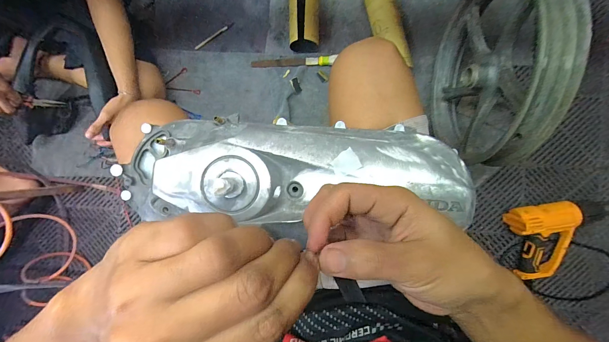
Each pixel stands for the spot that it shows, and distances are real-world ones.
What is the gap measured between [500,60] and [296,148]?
503mm

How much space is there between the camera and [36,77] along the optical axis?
77.0 cm

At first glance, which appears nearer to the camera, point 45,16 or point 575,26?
point 575,26

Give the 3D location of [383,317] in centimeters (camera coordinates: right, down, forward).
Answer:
(8.9, 16.4, 29.7)

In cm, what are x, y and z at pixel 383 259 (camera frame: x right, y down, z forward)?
(4.4, 5.0, 14.9)

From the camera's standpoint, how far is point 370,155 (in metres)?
0.27

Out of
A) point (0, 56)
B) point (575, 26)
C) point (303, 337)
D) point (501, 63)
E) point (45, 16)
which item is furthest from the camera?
point (0, 56)

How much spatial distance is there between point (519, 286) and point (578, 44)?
420 millimetres

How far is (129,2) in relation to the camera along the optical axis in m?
0.77

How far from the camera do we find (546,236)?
2.312 feet

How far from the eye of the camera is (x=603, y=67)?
76.0cm

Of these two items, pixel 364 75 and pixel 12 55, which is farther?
pixel 12 55

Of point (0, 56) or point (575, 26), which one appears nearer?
point (575, 26)

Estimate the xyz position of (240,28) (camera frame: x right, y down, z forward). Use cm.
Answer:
(-18.9, -42.6, 78.8)

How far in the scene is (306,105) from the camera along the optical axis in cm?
78.1

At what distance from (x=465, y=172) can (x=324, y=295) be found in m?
0.22

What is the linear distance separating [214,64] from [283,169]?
2.175 feet

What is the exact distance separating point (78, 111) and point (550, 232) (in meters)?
1.40

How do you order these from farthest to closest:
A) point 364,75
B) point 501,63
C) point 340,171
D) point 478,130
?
1. point 478,130
2. point 501,63
3. point 364,75
4. point 340,171

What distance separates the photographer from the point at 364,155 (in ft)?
0.87

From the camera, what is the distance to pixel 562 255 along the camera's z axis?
28.34 inches

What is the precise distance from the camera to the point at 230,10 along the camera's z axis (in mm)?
788

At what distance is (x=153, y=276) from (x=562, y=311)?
3.628ft
